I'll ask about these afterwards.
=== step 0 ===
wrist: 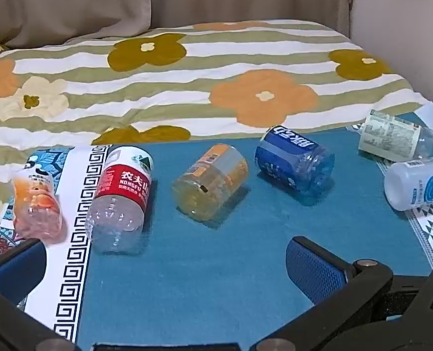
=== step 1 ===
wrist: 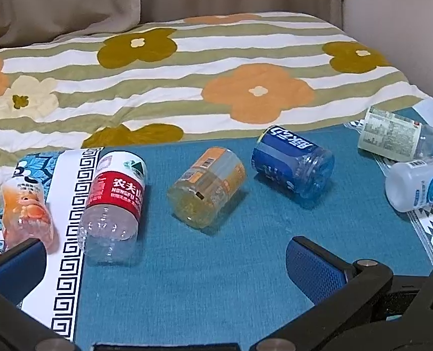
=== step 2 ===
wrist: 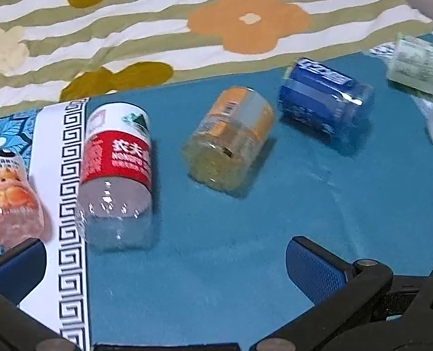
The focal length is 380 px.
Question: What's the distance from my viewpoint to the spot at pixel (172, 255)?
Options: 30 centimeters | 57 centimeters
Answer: 30 centimeters

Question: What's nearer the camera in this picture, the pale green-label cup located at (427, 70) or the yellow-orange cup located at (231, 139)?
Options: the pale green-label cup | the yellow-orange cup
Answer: the yellow-orange cup

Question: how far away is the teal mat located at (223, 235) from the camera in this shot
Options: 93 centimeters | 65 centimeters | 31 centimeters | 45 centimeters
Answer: 31 centimeters

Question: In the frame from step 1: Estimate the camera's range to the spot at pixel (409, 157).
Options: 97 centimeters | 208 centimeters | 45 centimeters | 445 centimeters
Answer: 45 centimeters

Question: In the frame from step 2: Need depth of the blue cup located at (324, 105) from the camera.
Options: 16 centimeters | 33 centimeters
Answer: 33 centimeters

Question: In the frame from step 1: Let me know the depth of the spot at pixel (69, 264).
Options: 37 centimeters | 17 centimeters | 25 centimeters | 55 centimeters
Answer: 37 centimeters

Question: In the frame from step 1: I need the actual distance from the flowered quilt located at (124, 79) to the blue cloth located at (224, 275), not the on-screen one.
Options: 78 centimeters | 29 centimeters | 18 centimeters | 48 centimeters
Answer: 78 centimeters

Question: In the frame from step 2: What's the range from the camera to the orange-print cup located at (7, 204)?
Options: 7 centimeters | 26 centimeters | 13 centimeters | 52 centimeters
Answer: 26 centimeters

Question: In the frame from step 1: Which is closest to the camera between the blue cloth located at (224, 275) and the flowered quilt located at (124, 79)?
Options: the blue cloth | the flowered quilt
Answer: the blue cloth

